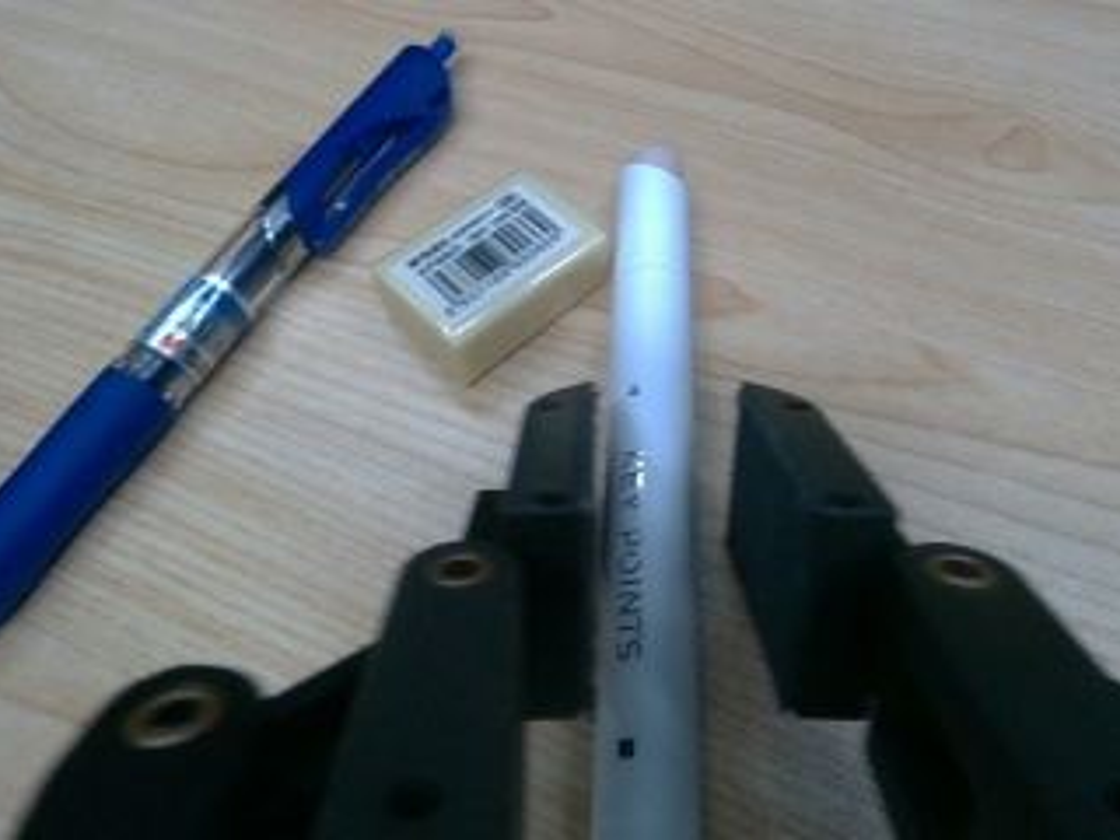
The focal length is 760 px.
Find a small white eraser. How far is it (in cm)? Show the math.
Position in the image: (491, 274)
Edge pixels: (454, 216), (538, 328)
Apparent span = √((538 - 454)² + (328 - 216)²) = 140 px
Physical span ≈ 2.3 cm
Depth = focal length × physical span / apparent span = 760 × 2.3 / 140 = 12.5 cm
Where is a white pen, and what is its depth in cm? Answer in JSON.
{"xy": [645, 796], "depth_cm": 8.4}
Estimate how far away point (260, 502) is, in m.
0.11
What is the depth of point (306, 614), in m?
0.10
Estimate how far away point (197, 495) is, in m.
0.12
